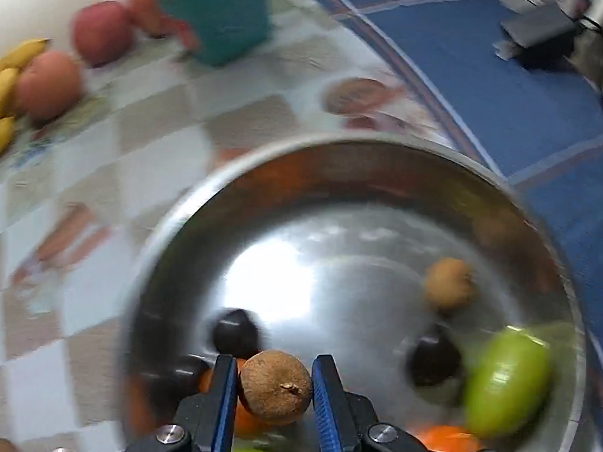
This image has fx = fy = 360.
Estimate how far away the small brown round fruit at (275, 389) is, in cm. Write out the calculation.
True size ≈ 2.6 cm
Opposite edges: (274, 349), (276, 426)
Size in pixels = √((276 − 274)² + (426 − 349)²) = 77 px
Depth = focal length × true size / size in pixels = 360 × 2.6 / 77 = 12.2 cm
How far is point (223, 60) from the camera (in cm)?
27.1
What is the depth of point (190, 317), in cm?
19.3
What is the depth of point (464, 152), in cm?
20.3
